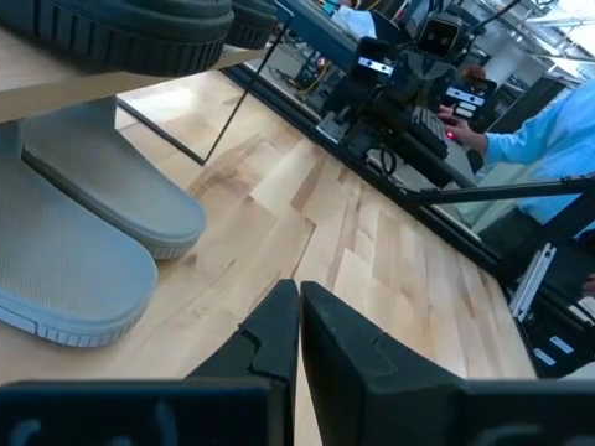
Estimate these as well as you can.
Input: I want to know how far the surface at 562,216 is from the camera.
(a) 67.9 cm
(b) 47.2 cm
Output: a
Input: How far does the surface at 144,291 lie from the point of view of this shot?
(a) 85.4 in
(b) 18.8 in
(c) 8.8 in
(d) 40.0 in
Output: c
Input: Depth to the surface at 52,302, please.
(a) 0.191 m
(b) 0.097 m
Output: a
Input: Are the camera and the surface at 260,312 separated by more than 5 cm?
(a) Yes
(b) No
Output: a
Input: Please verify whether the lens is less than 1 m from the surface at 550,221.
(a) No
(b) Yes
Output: b
